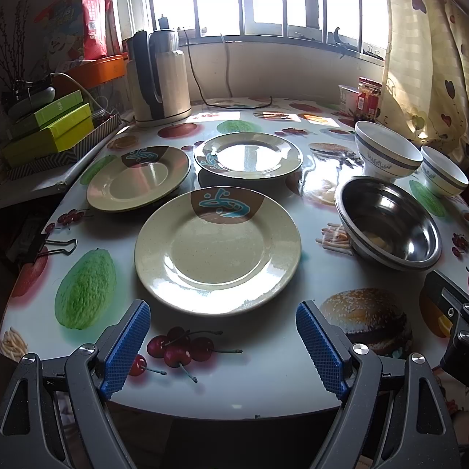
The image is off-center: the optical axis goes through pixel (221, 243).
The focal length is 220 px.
In cm, what is the displacement from the camera's optical center to the electric kettle? Use the axes x right, y up, z backward.
[-11.6, 37.6, -36.3]
